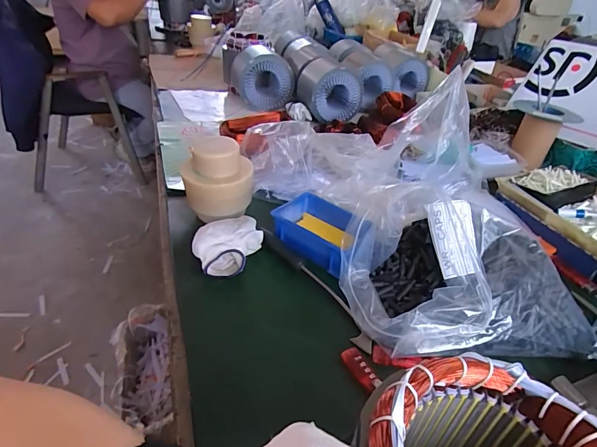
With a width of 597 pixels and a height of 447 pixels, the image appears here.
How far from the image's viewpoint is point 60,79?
2029 millimetres

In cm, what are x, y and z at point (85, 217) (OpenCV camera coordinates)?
(-111.2, -3.1, 204.7)

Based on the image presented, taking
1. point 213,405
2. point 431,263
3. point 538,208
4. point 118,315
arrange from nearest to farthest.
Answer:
1. point 213,405
2. point 431,263
3. point 538,208
4. point 118,315

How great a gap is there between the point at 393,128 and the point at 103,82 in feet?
6.371

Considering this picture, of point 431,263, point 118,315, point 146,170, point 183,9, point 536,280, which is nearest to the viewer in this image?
point 536,280

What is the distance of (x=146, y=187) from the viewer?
237.1 centimetres

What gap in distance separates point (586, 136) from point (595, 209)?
36.0 centimetres

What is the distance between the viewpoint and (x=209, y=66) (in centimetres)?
162.3

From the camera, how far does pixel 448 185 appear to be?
616mm

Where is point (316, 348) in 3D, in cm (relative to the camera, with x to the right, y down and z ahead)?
(2.1, 14.5, 44.4)

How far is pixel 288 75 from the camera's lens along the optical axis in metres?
1.145

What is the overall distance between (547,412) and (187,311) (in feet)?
1.449

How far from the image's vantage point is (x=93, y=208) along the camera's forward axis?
6.923 feet

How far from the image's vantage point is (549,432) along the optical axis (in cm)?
23.9

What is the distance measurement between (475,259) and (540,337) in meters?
0.118

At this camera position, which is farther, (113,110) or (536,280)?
(113,110)

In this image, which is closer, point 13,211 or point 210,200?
point 210,200

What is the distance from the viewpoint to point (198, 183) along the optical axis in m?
0.598

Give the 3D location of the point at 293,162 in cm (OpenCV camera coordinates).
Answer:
(-0.9, -11.5, 72.1)

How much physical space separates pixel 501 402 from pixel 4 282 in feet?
6.226

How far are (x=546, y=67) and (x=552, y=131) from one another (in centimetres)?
25.7

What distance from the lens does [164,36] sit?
7.020 ft

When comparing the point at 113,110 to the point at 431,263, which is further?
the point at 113,110
